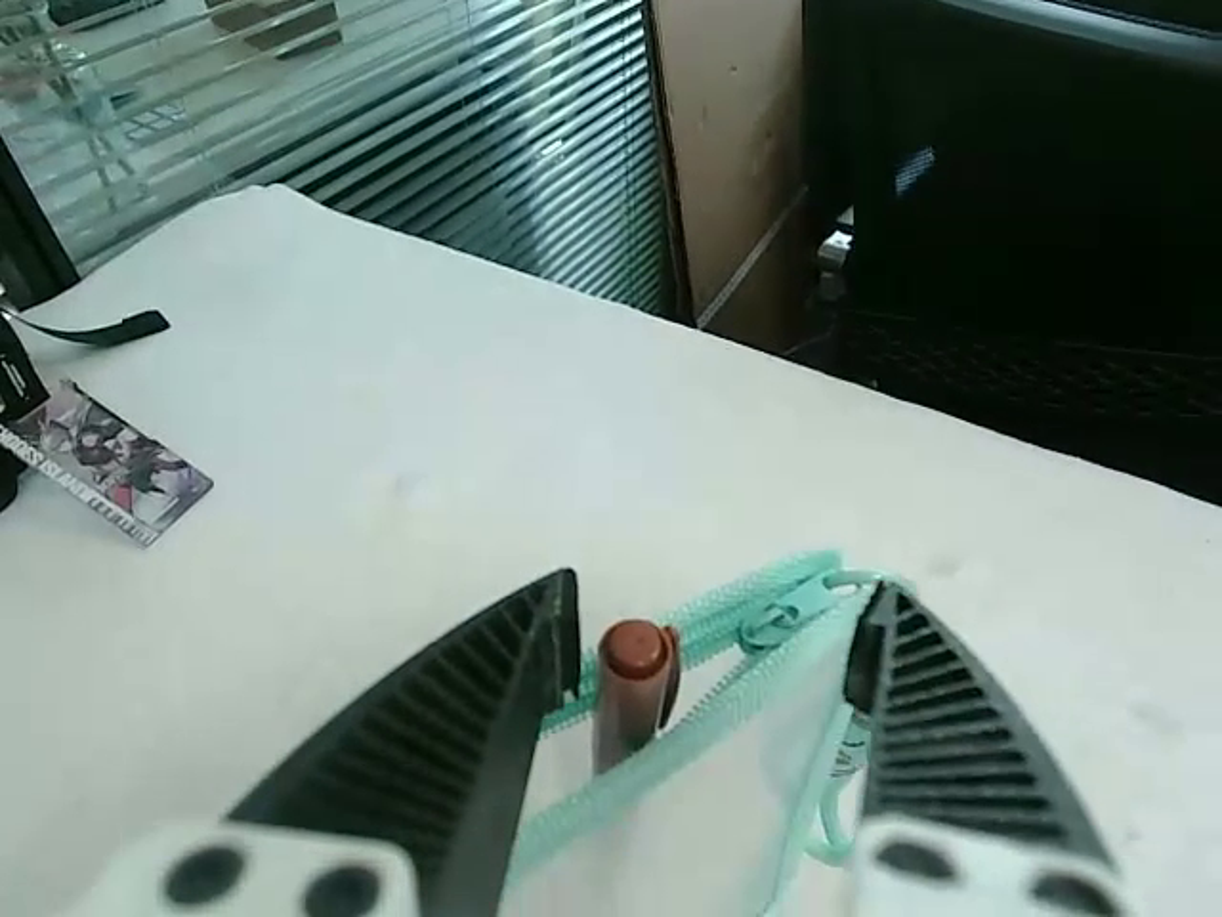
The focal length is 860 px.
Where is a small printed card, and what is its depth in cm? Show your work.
Location: (73, 440)
Endpoints: (35, 411), (181, 515)
Span in pixels = √((181 - 35)² + (515 - 411)²) = 179 px
Real span ≈ 9.3 cm
Depth = focal length × real span / span in pixels = 860 × 9.3 / 179 = 44.7 cm
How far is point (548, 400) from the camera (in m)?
0.550
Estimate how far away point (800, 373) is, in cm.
56.0
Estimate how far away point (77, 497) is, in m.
0.455
